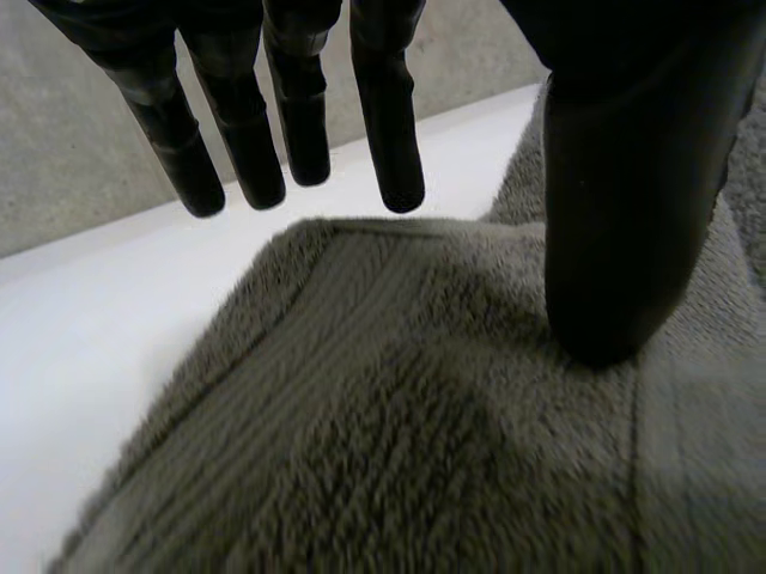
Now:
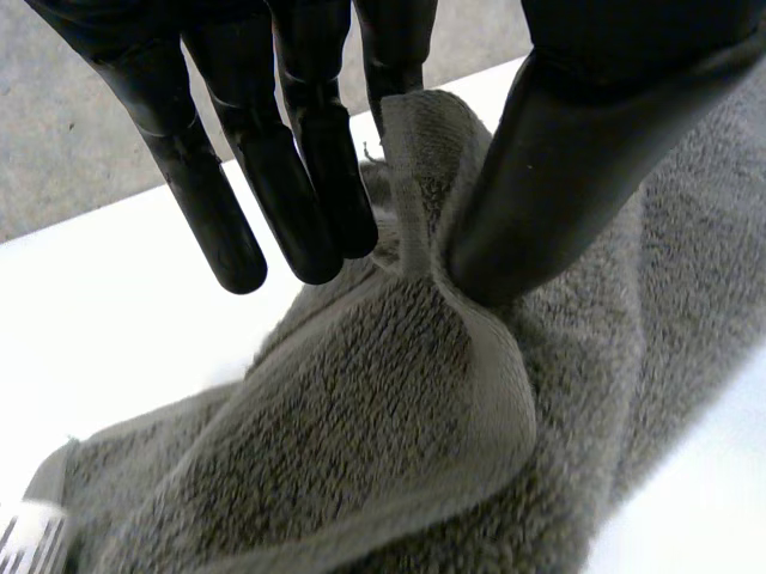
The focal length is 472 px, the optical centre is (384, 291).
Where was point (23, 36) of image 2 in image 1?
out of view
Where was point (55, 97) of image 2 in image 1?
out of view
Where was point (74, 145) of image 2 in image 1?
out of view
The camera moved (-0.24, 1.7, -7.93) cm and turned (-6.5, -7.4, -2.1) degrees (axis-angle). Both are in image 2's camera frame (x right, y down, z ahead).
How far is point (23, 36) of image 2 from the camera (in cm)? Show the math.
In image 1: out of view, so can't triangulate
Depth ≈ 51.4 cm
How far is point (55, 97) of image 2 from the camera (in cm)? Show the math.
In image 1: out of view, so can't triangulate
Depth ≈ 54.5 cm
